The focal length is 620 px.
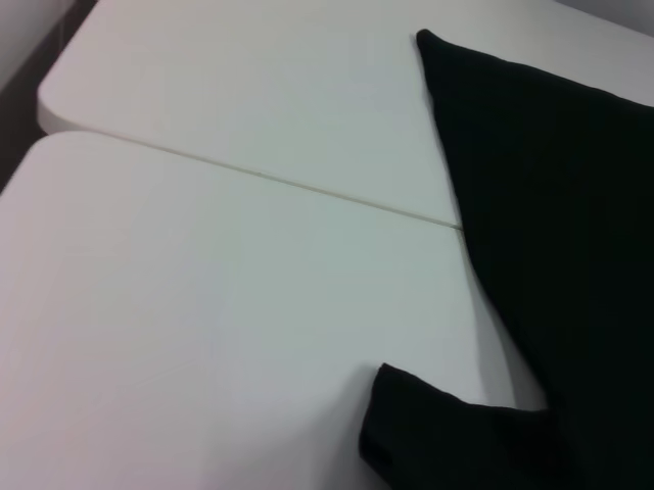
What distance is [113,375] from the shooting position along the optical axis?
0.246 metres

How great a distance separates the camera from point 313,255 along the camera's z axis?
334 mm

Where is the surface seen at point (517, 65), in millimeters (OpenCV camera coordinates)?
(195, -181, 621)

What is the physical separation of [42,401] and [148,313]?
0.057 metres

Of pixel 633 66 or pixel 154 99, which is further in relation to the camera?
pixel 633 66

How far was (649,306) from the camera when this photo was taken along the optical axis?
1.293 ft

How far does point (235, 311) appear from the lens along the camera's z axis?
288 mm

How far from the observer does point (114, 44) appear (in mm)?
422

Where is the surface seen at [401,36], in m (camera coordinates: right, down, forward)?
(0.077, -0.204, 0.599)

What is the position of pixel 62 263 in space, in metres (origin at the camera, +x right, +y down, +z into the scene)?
(-0.114, 0.007, 0.277)

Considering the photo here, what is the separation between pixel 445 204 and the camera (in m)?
0.409

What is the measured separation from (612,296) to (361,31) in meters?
0.331

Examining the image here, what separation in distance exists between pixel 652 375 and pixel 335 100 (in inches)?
10.87

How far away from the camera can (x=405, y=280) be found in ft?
1.125

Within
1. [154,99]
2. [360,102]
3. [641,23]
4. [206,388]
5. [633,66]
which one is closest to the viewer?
[206,388]

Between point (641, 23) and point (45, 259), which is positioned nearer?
point (45, 259)

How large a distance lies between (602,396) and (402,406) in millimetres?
114

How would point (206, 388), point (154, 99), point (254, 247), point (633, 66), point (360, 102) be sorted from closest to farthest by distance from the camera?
point (206, 388), point (254, 247), point (154, 99), point (360, 102), point (633, 66)

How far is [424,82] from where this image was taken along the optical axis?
1.776 feet

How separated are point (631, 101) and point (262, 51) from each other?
41.1 cm

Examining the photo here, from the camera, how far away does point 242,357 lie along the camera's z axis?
27.1cm

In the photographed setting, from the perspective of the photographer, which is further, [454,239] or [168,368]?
[454,239]

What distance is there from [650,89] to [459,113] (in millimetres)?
354
